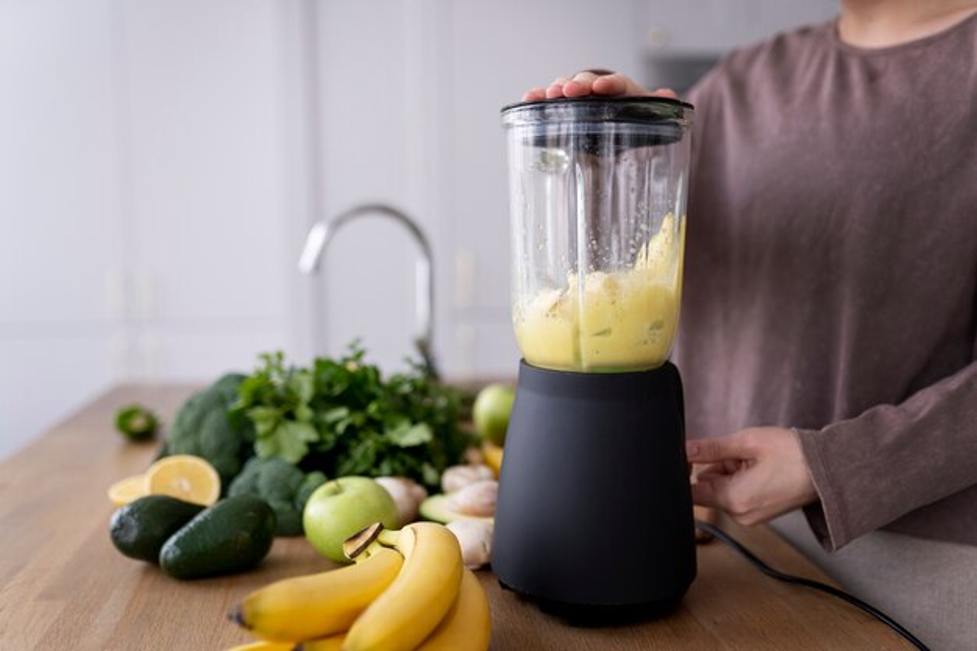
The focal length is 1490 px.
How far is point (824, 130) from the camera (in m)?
1.434
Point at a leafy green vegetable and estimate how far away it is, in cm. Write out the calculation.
Position in the image: (353, 419)
Edge pixels: (238, 400), (468, 441)
Span in pixels = √((468 − 238)² + (441 − 400)²) = 234 px
Physical span ≈ 22.3 cm
Distance = focal length × physical span ÷ span in pixels = 1490 × 22.3 ÷ 234 = 142.0 cm
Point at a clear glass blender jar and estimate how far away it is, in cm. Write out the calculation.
Position in the image: (596, 228)
Edge pixels: (593, 369), (600, 100)
Span in pixels = √((600 − 593)² + (369 − 100)²) = 269 px
Physical span ≈ 20.8 cm
Distance = focal length × physical span ÷ span in pixels = 1490 × 20.8 ÷ 269 = 115.2 cm
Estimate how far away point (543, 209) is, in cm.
118.7
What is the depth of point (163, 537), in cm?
123.2
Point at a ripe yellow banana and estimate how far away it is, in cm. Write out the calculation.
Position in the image: (319, 600)
Edge pixels: (244, 626), (451, 534)
Span in pixels = √((451 − 244)² + (626 − 534)²) = 227 px
Physical span ≈ 14.8 cm
Distance = focal length × physical span ÷ span in pixels = 1490 × 14.8 ÷ 227 = 97.1 cm
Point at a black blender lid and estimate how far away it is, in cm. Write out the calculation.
Position in the image: (598, 119)
Edge pixels: (503, 122), (690, 122)
Span in pixels = 690 − 503 = 187 px
Physical span ≈ 14.3 cm
Distance = focal length × physical span ÷ span in pixels = 1490 × 14.3 ÷ 187 = 113.9 cm
